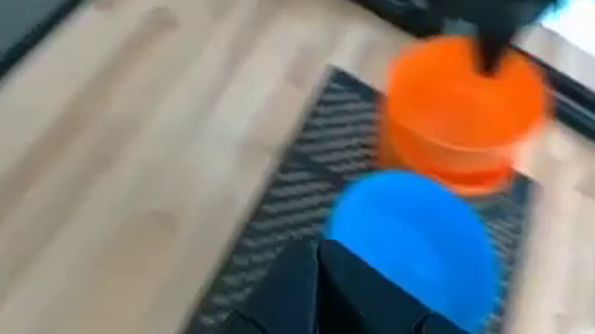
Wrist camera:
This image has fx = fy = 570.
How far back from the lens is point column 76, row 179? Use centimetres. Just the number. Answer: 52.9
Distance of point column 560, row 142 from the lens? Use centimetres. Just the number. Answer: 79.1
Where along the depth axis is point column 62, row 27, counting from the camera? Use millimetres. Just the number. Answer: 612
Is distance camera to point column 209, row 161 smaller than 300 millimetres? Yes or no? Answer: no
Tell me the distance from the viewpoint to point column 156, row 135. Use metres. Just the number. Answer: 0.584
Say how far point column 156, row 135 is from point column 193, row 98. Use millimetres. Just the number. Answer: 65
